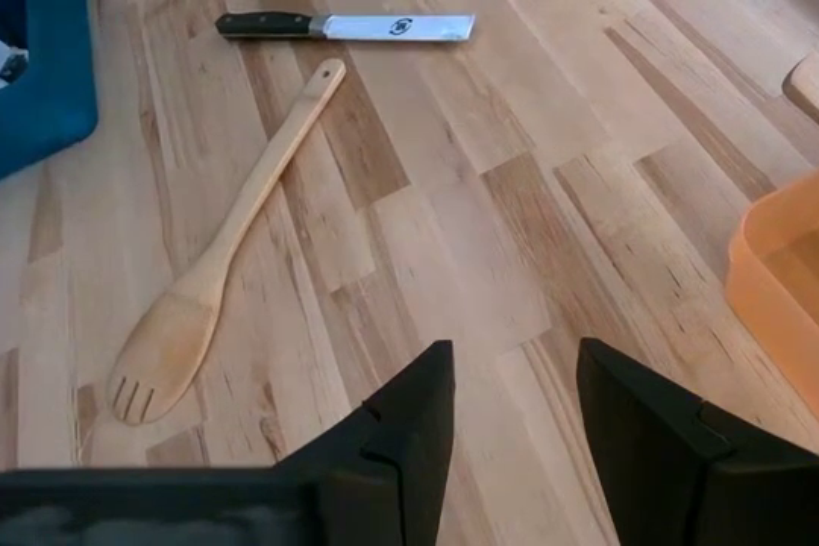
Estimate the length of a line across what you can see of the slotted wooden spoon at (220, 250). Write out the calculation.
Actual size ≈ 30.2 cm
Edges: (125, 423), (326, 61)
Apparent size = √((326 - 125)² + (423 - 61)²) = 414 px
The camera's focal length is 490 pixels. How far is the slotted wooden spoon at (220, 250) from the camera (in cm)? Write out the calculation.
Distance = focal length · actual size / apparent size = 490 · 30.2 / 414 = 35.7 cm
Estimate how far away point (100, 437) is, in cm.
31.3
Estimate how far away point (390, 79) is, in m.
0.39
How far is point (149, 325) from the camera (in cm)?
32.7
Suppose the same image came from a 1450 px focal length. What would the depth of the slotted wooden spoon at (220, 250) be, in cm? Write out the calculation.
Distance = focal length · actual size / apparent size = 1450 · 30.2 / 414 = 105.8 cm
